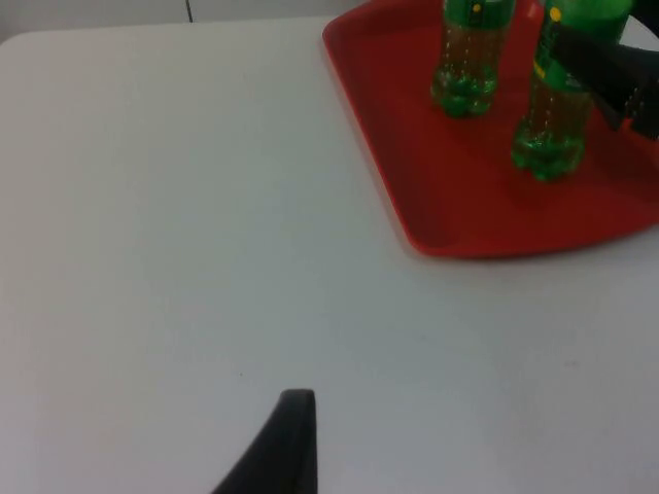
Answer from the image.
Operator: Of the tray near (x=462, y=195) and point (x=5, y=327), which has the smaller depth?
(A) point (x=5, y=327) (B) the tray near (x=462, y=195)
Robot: (A) point (x=5, y=327)
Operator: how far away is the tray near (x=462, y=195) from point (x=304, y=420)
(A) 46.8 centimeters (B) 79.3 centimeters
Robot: (A) 46.8 centimeters
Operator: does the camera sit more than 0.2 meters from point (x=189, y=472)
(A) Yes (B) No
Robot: (A) Yes
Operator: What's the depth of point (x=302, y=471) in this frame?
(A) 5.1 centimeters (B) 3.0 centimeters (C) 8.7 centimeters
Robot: (C) 8.7 centimeters
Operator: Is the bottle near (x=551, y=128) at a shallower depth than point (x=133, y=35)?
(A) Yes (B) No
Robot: (A) Yes
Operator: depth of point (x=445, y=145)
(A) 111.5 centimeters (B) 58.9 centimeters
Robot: (B) 58.9 centimeters
